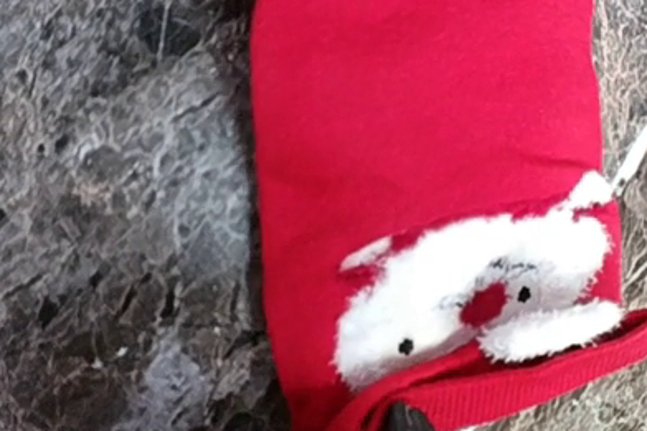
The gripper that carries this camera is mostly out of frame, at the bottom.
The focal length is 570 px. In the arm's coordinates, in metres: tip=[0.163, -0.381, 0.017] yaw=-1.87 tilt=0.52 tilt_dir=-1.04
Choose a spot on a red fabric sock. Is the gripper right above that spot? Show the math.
Red fabric sock: pixel (444, 238)
Where the gripper would land: (326, 429)
Gap right in the picture ≈ 0.024 m
Gap up in the picture ≈ 0.032 m
Picture right, in the arm's axes = (cos(yaw), sin(yaw)) = (cos(-1.87), sin(-1.87)) = (-0.295, -0.956)
Picture up, in the arm's axes = (-sin(yaw), cos(yaw)) = (0.956, -0.295)
Move = gap right × picture right + gap up × picture up = 0.024 × (-0.295, -0.956) + 0.032 × (0.956, -0.295) = (0.024, -0.032) m
Target = tip + move = (0.163, -0.381) + (0.024, -0.032) = (0.187, -0.413) m
Distance to move = √(0.024² + (-0.032)²) = 0.040 m
Lined up (within 0.02 m)? 0.040 ≥ 0.02, so no
